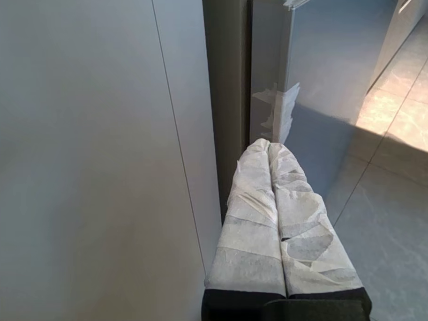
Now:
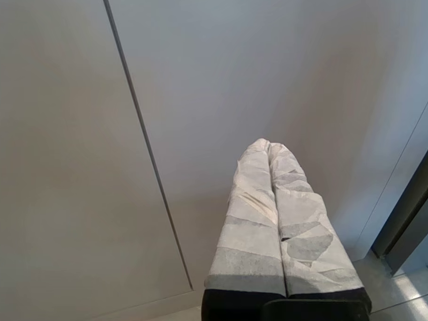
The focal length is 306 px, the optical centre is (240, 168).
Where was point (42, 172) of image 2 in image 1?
out of view
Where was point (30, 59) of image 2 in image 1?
out of view
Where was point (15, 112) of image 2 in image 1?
out of view
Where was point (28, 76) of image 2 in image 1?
out of view
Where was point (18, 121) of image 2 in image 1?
out of view
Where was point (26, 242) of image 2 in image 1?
out of view
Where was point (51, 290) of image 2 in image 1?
out of view
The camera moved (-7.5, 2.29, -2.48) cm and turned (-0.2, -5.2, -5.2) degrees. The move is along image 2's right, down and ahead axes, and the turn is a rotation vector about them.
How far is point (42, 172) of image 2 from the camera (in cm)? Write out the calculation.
Match in image 1: out of view, so can't triangulate
Estimated depth ≈ 40.5 cm
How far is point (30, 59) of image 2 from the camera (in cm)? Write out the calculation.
Match in image 1: out of view, so can't triangulate
Estimated depth ≈ 30.6 cm
